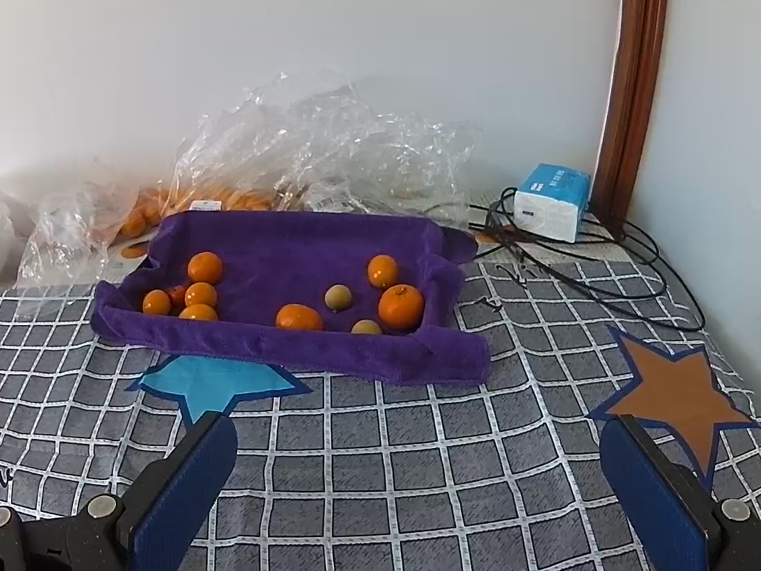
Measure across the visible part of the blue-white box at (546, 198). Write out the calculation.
Actual size ≈ 9.1 cm
Edges: (517, 190), (584, 210)
Size in pixels = sqrt((584 - 517)^2 + (210 - 190)^2) = 70 px
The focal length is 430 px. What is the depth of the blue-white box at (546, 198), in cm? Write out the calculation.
Depth = focal length * actual size / size in pixels = 430 * 9.1 / 70 = 55.9 cm
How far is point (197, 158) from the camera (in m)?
0.531
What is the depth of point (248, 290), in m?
0.428
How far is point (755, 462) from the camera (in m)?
0.273
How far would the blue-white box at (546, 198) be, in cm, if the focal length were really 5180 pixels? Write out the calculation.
Depth = focal length * actual size / size in pixels = 5180 * 9.1 / 70 = 673.4 cm
